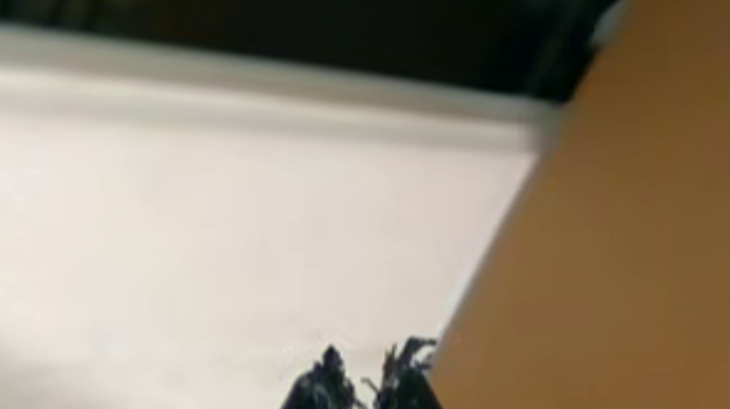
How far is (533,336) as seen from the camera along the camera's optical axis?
0.707 meters

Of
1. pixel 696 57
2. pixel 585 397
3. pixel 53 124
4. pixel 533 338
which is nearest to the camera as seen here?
pixel 53 124

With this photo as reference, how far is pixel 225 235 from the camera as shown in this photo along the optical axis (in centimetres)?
58.1

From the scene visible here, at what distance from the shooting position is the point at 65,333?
21.56 inches

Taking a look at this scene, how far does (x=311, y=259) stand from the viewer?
0.645m

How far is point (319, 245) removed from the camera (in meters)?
0.639

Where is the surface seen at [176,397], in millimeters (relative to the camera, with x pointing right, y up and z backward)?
(-150, -153, -644)

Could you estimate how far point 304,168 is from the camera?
589mm

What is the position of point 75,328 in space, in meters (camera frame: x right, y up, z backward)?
(-0.199, -0.085, -0.549)

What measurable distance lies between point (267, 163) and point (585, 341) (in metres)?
0.301

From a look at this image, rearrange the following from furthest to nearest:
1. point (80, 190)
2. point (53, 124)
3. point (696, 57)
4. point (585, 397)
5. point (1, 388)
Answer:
point (585, 397) → point (696, 57) → point (1, 388) → point (80, 190) → point (53, 124)

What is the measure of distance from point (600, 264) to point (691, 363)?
4.10 inches

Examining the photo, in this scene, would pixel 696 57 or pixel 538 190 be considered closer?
pixel 696 57

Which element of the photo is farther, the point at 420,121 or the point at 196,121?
the point at 420,121

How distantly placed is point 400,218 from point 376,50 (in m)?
0.450

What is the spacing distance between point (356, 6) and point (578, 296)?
1.819 feet

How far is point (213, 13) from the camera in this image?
46.13 inches

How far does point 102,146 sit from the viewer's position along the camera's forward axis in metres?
0.489

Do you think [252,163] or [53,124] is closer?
[53,124]

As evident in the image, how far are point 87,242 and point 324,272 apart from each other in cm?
20.5

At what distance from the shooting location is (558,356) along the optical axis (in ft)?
2.252

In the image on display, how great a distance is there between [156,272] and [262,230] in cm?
8.3

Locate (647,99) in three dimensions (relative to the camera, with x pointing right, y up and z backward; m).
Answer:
(0.219, 0.082, -0.621)
